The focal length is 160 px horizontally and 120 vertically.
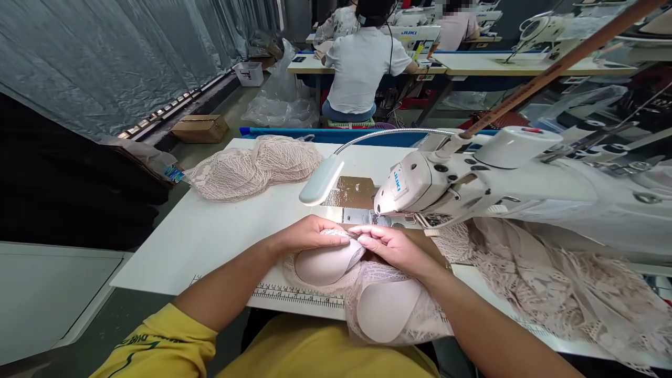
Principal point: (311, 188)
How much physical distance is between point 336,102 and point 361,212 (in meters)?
0.966

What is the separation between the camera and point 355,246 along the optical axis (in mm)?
269

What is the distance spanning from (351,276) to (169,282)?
299mm

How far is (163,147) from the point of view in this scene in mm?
1678

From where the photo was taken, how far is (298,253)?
285 millimetres

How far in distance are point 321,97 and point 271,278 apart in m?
1.681

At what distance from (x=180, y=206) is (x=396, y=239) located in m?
0.452

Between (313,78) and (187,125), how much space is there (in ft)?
4.553

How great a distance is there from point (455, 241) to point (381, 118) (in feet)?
6.605

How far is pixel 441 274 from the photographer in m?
0.215

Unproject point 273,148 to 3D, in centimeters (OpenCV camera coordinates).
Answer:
(-8.7, -12.4, 37.9)

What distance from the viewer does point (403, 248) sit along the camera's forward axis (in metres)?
0.234

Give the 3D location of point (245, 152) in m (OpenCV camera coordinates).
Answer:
(-0.152, -0.113, 0.379)

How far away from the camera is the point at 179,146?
5.643 ft

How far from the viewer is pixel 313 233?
0.811 feet

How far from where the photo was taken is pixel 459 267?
0.289 m

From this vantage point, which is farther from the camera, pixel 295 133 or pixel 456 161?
pixel 295 133

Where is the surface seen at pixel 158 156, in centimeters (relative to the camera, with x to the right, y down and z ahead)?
(-112.3, -32.3, 120.1)

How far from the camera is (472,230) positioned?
1.075 ft
